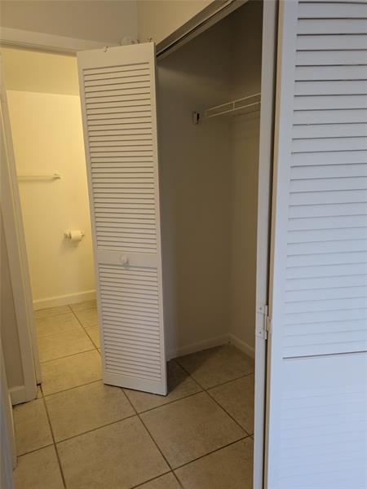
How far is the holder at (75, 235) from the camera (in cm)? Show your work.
Edge pixels: (64, 236), (84, 236)
Actual size ≈ 21.2 cm
Size in the image = 84 − 64 = 20 px
Focal length ≈ 350 px
Depth = focal length × actual size / size in the image = 350 × 21.2 / 20 = 371.0 cm
